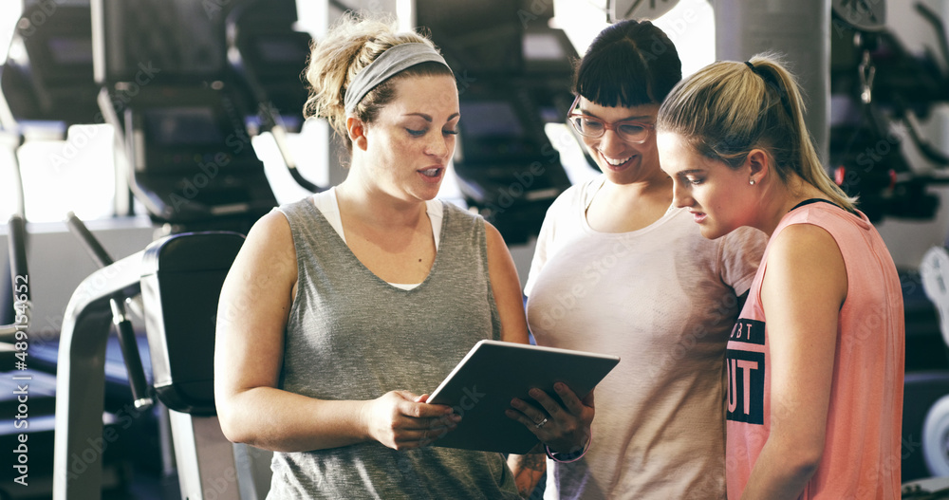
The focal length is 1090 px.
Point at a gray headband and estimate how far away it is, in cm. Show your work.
Pixel: (388, 69)
Edges: (343, 101), (428, 46)
Size in the image = sqrt((428 - 343)^2 + (101 - 46)^2) = 101 px
Real size: about 14.7 cm
Depth = focal length * real size / size in the image = 1090 * 14.7 / 101 = 158.6 cm
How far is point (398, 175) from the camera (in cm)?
158.4
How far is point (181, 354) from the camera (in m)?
1.826
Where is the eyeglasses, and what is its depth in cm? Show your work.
Pixel: (603, 126)
Edges: (567, 118), (648, 135)
Size in the image = sqrt((648 - 567)^2 + (135 - 118)^2) = 83 px
Real size: about 12.8 cm
Depth = focal length * real size / size in the image = 1090 * 12.8 / 83 = 168.1 cm
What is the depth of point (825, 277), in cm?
136.0
